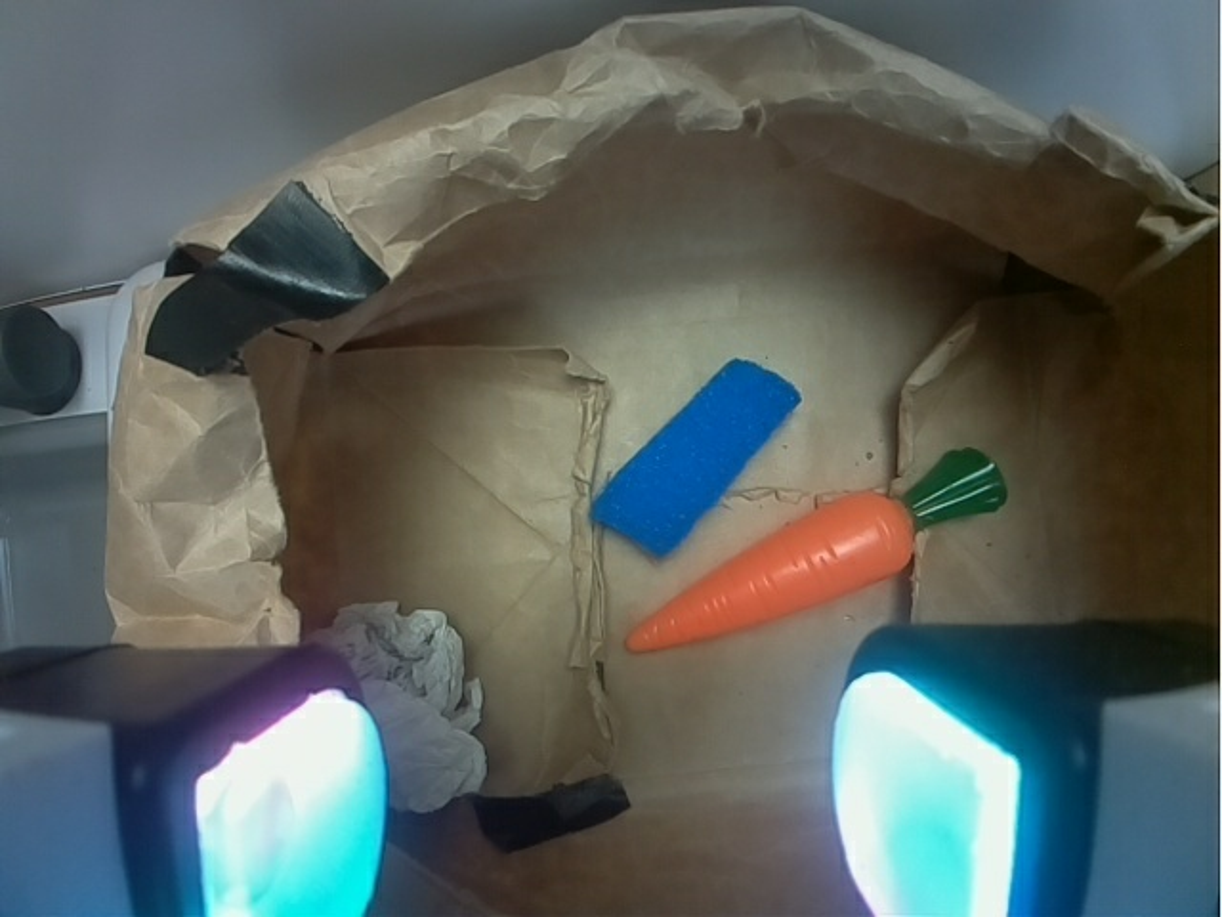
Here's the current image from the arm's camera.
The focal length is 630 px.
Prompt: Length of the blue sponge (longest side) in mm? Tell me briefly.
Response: It's 70 millimeters long.

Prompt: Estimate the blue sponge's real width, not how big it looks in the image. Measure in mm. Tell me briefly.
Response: I'd put it at 28 millimeters.

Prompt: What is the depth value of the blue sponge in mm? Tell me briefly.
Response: I'd say 193 millimeters.

